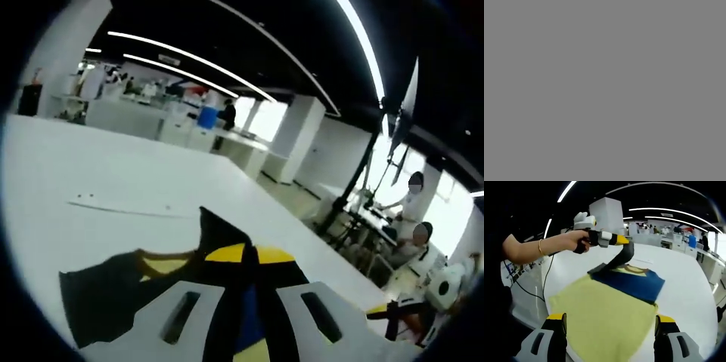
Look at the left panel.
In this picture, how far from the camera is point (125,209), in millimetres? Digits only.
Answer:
261
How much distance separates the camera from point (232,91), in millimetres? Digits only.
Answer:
5766
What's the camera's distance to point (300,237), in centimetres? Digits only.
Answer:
47.1
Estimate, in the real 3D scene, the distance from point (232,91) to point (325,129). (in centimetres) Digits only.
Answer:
388.1
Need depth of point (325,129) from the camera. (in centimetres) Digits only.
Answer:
425.1
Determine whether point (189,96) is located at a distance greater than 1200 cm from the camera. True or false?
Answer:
False.
